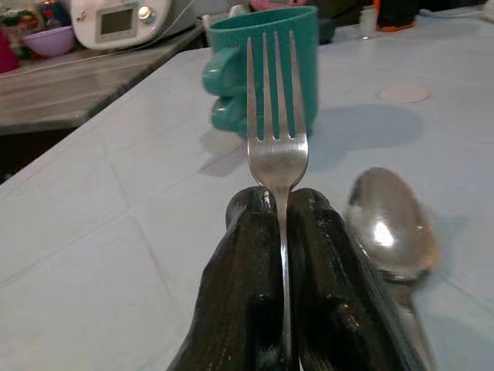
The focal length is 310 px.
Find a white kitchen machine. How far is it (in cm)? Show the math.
Location: (105, 23)
Edges: (73, 24), (193, 24)
Span in pixels = 193 - 73 = 120 px
Physical span ≈ 31.0 cm
Depth = focal length × physical span / span in pixels = 310 × 31.0 / 120 = 80.1 cm
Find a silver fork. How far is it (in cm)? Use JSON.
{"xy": [276, 160], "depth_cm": 11.7}
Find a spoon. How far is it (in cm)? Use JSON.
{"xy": [388, 224], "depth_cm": 14.3}
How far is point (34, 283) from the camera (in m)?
0.18
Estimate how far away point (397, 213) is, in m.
0.14
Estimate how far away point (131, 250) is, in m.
0.19
